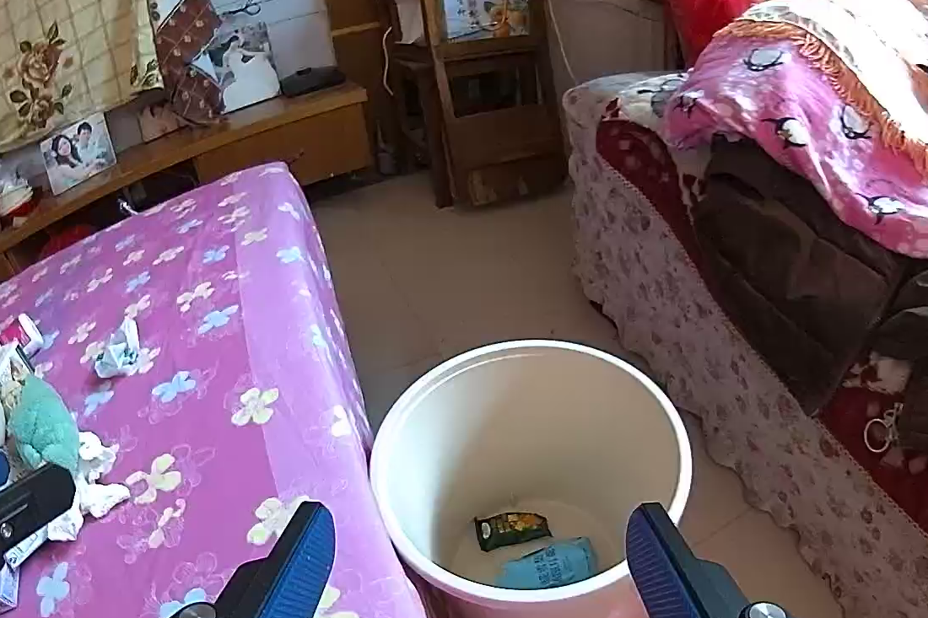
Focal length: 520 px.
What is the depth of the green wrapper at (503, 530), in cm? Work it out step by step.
Physical size ≈ 8.9 cm
Edge pixels: (476, 536), (547, 522)
Size in pixels = √((547 - 476)² + (536 - 522)²) = 72 px
Depth = focal length × physical size / size in pixels = 520 × 8.9 / 72 = 64.3 cm
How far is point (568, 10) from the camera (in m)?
1.27
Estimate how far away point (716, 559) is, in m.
0.68
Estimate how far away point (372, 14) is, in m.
1.43
